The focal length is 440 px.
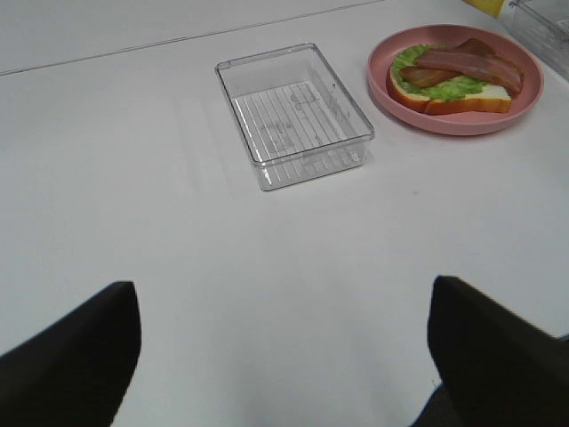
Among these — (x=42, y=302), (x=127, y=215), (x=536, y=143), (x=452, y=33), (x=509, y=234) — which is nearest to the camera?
(x=42, y=302)

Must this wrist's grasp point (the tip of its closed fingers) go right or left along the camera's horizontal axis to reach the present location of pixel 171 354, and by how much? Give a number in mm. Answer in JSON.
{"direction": "left", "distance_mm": 91}

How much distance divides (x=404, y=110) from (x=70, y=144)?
0.400 meters

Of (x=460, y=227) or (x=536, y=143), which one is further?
(x=536, y=143)

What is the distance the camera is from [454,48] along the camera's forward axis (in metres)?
0.573

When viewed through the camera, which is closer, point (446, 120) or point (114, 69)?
point (446, 120)

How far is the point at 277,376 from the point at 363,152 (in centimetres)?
24.5

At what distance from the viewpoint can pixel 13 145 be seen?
0.537 metres

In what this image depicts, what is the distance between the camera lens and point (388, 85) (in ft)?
1.838

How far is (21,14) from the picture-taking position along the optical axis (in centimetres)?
75.4

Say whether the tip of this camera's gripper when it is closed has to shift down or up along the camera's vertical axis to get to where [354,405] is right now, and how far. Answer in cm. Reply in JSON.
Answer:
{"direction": "down", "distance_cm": 12.6}

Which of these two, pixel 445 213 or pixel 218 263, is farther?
pixel 445 213

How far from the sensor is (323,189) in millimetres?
472

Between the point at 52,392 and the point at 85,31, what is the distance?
2.453ft

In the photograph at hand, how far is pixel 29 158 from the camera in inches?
20.48

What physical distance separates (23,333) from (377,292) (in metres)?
0.307

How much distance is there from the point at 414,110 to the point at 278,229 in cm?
23.4

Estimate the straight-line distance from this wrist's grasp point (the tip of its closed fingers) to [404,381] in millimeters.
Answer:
264

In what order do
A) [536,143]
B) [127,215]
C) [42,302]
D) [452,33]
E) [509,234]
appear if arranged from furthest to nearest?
[452,33]
[536,143]
[127,215]
[509,234]
[42,302]

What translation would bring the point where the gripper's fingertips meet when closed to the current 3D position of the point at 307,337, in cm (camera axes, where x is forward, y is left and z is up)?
(24.5, -2.0, -8.7)

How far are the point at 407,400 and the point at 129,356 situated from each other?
28.0 cm

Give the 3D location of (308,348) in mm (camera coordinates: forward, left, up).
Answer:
(359, -21, -126)

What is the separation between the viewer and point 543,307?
37.5 cm

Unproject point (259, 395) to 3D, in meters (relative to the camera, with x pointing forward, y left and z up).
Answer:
(0.338, 0.018, -0.154)

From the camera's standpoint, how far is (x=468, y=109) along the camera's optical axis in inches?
20.91

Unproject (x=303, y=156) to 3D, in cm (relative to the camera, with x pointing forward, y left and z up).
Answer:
(44.5, -2.1, 3.9)

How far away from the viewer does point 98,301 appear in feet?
0.335
